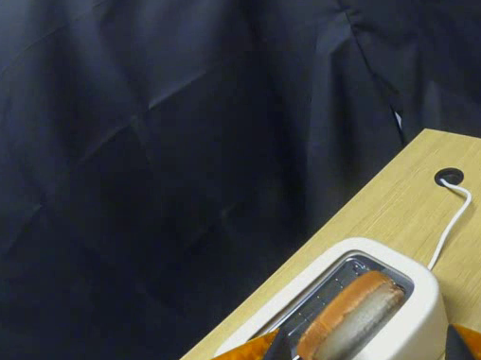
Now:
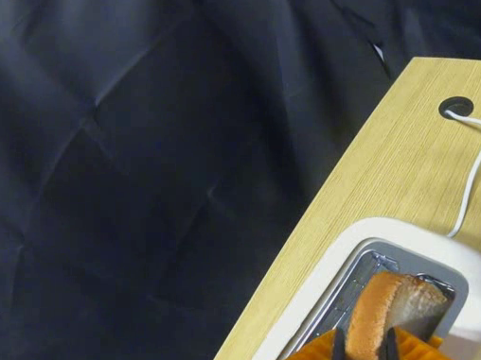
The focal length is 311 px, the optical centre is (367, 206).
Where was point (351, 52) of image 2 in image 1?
[374, 115]
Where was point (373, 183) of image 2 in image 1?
[366, 228]
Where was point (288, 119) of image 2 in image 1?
[306, 164]
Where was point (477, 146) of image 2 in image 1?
[456, 210]
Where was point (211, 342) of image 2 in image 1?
[183, 347]
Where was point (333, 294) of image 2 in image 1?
[318, 287]
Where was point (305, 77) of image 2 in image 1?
[330, 130]
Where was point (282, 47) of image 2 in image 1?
[317, 99]
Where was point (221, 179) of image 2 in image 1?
[235, 203]
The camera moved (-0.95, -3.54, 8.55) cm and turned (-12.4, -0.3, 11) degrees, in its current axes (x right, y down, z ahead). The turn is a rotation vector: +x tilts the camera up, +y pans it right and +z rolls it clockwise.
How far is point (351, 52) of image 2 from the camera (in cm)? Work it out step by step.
Match in image 1: (374, 115)
Lens distortion: too large to triangulate
Depth ≈ 77.3 cm
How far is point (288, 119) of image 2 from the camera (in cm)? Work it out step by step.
Match in image 1: (306, 164)
Lens distortion: too large to triangulate
Depth ≈ 82.1 cm
